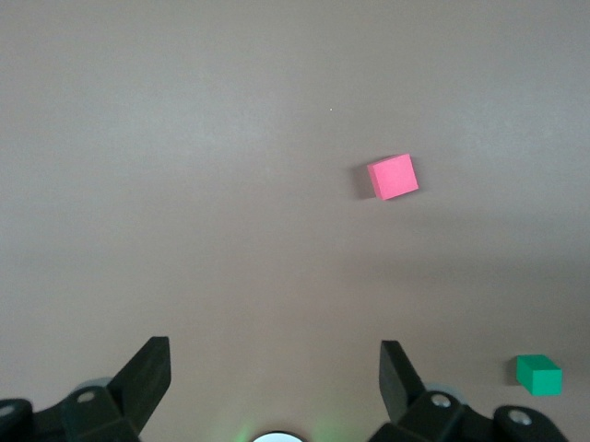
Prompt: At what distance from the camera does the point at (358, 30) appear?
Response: It's 58.9 centimeters away.

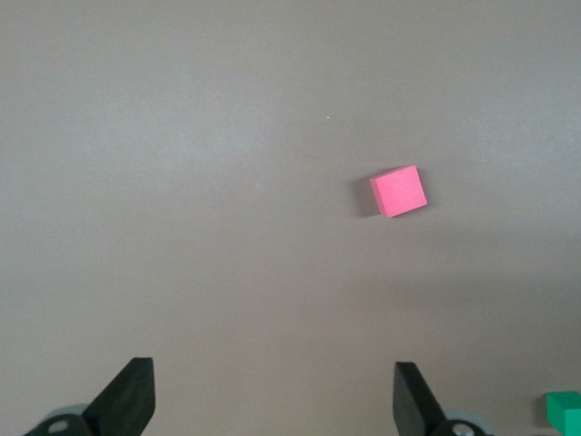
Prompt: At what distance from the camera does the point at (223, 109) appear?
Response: It's 64.0 centimeters away.

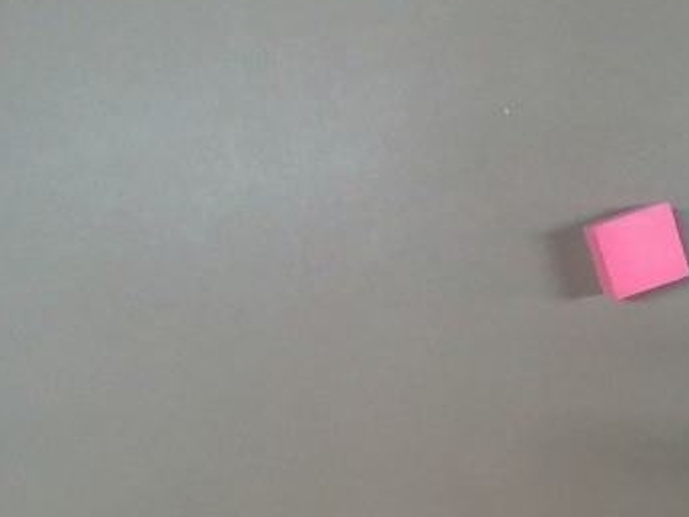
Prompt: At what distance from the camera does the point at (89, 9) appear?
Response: It's 69.7 centimeters away.

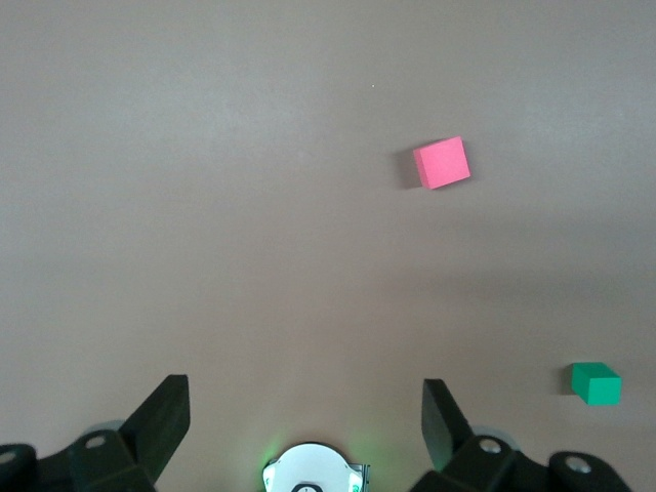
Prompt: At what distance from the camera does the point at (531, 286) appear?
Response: It's 65.6 centimeters away.

